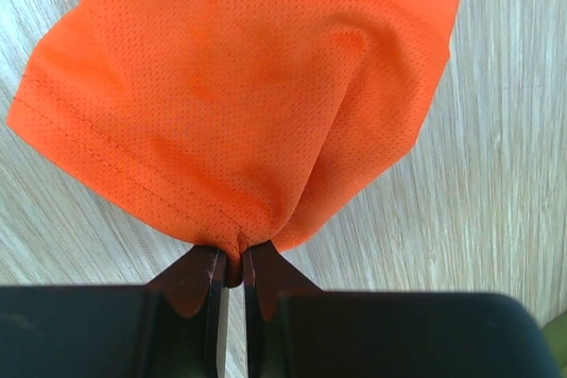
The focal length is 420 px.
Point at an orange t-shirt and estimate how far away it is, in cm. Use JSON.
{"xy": [237, 72], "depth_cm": 11.7}
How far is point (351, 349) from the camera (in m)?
0.032
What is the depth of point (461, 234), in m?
0.206
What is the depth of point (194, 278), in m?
0.089
